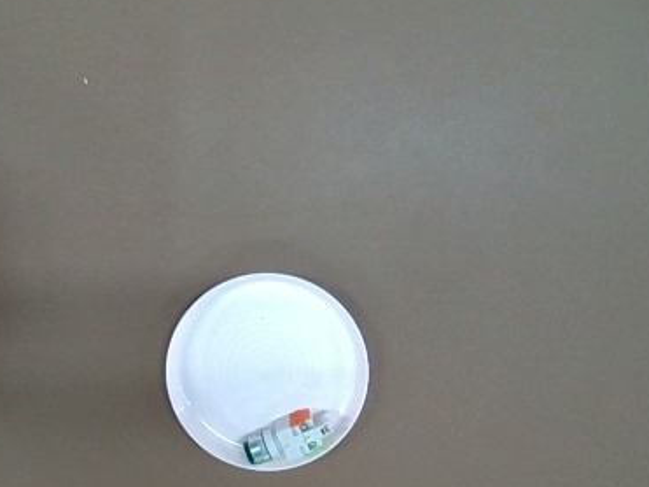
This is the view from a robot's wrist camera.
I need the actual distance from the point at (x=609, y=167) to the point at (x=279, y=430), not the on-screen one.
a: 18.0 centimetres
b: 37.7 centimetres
b
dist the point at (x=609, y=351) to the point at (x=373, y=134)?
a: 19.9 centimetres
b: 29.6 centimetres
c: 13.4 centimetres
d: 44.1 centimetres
b
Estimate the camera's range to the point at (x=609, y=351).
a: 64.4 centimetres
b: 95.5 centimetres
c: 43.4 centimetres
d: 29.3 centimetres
a
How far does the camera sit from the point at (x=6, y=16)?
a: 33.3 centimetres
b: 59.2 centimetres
b
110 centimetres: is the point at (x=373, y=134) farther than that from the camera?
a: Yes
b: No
b
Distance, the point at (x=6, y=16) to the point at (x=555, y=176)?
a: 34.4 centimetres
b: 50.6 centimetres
b
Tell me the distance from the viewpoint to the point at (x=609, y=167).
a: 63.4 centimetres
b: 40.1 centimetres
a
